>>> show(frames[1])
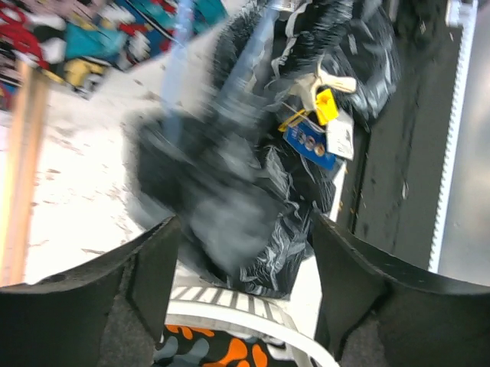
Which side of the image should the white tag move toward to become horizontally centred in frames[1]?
Left
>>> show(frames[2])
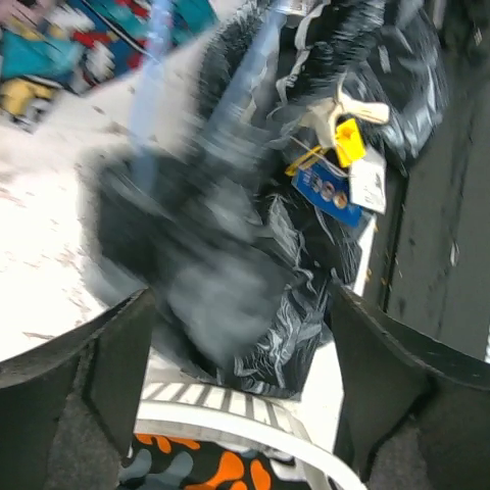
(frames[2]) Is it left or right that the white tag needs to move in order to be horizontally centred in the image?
Left
